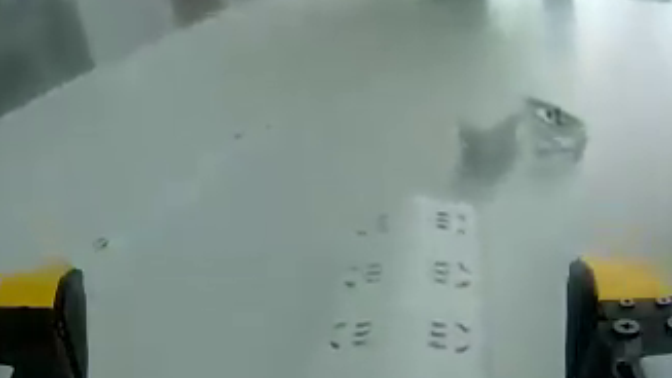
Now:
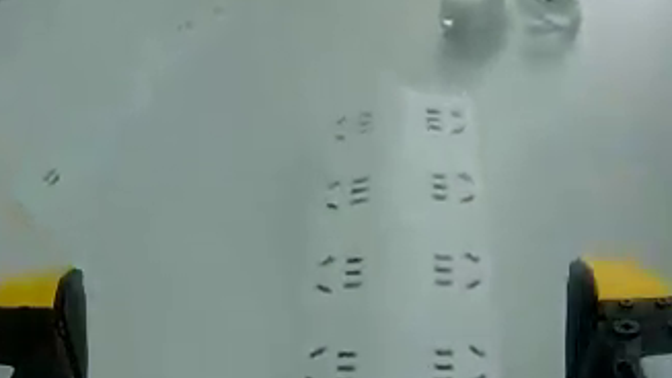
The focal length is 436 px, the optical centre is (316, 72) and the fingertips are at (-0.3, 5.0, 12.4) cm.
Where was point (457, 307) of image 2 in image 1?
[447, 365]
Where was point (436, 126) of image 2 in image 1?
[444, 225]
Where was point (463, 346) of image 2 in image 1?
out of view
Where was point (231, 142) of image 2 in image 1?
[265, 233]
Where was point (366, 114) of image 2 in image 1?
[384, 215]
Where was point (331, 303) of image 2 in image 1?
[339, 356]
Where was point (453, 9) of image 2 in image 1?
[469, 134]
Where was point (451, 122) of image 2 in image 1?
[456, 223]
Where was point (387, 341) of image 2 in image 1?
out of view
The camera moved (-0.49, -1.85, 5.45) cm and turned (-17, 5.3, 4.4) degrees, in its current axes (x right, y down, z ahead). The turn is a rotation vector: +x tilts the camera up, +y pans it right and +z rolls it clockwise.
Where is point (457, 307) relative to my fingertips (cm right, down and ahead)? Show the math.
Same point in image 1: (447, 365)
Lens distortion: too large to triangulate
Depth by eye ≈ 16.7 cm
Right of the camera ≈ 6.3 cm
Down from the camera ≈ 10.5 cm
Offset = (right, down, depth) - fingertips = (6.3, 10.5, 16.7) - (-0.3, 5.0, 12.4) = (6.6, 5.5, 4.3) cm
Between the fingers? no
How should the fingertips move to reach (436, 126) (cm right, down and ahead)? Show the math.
Same point in image 1: (444, 225)
Lens distortion: too large to triangulate
Depth by eye ≈ 23.5 cm
Right of the camera ≈ 6.7 cm
Down from the camera ≈ 3.0 cm
Offset = (right, down, depth) - fingertips = (6.7, 3.0, 23.5) - (-0.3, 5.0, 12.4) = (7.0, -2.0, 11.1) cm
Between the fingers? no
